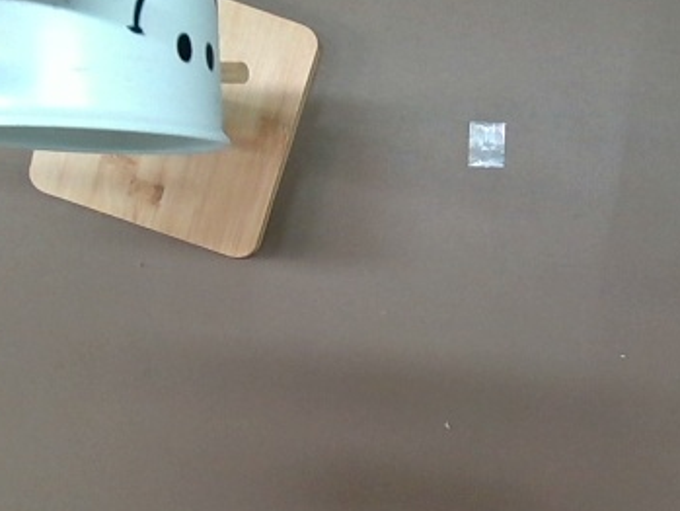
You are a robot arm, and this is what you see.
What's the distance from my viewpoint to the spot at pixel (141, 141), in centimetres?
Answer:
30.9 centimetres
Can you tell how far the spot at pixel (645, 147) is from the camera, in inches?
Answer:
19.4 inches
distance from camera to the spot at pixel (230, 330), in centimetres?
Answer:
53.9 centimetres
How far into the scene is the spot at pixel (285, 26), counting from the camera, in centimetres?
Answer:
51.9 centimetres
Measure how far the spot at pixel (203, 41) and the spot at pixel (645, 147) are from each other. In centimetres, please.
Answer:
33.1 centimetres
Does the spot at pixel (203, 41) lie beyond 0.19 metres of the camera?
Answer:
yes
